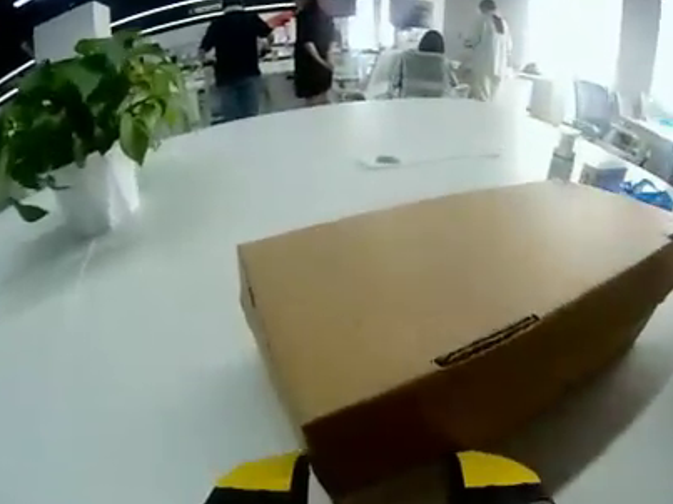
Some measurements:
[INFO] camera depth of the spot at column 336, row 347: 4 inches
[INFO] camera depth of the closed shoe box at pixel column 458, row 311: 4 inches
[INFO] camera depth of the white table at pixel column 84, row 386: 9 inches
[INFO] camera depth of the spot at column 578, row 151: 28 inches
